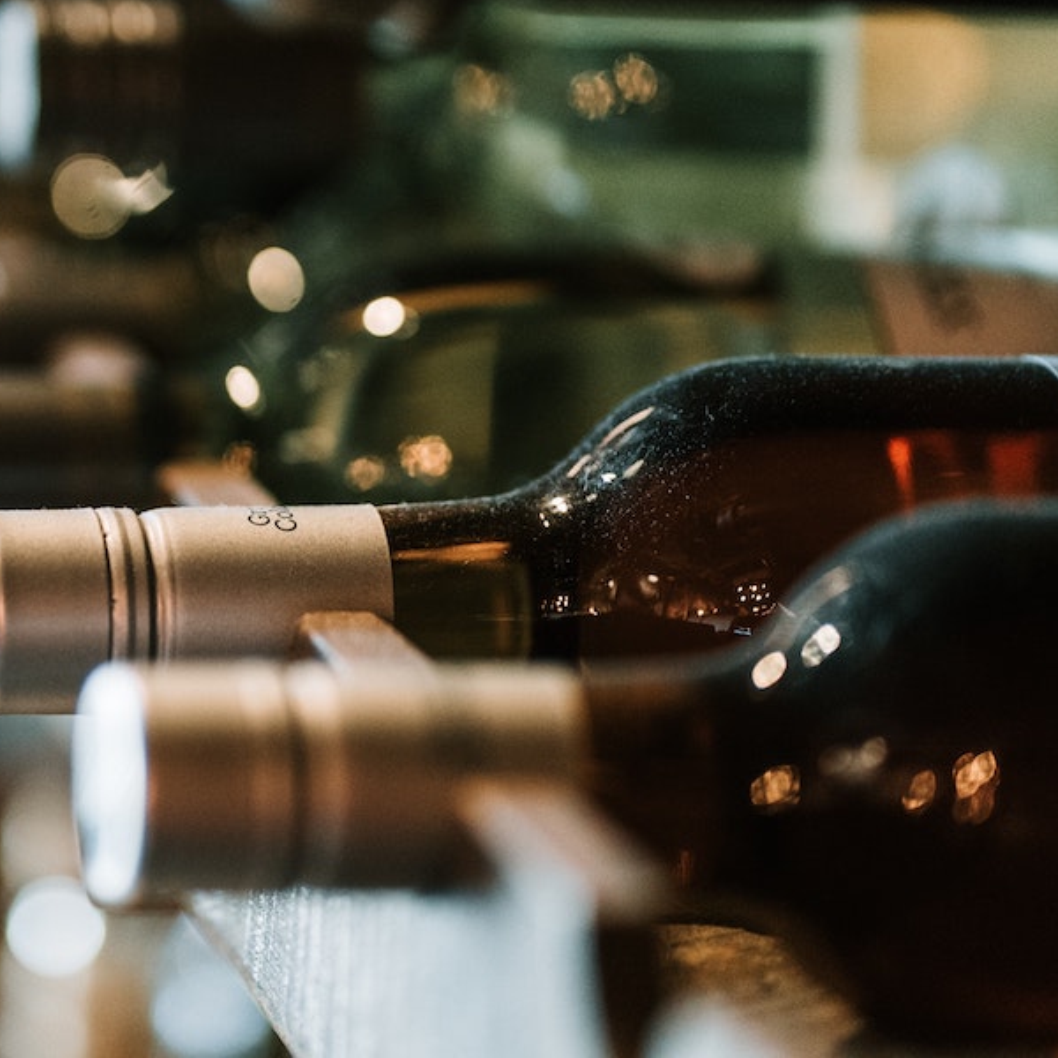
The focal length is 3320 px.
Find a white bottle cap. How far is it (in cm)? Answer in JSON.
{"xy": [150, 589], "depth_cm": 44.3}
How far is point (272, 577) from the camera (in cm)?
43.7
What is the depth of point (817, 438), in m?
0.485
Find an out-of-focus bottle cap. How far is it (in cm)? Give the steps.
Pixel: (300, 771)
Edge pixels: (76, 801), (581, 732)
Size in pixels = sqrt((581 - 76)^2 + (801 - 732)^2) = 510 px
Real size: about 5.8 cm
Depth = focal length * real size / size in pixels = 3320 * 5.8 / 510 = 37.8 cm
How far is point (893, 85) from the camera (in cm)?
64.1
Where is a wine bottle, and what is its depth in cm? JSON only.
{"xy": [224, 402], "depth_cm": 63.9}
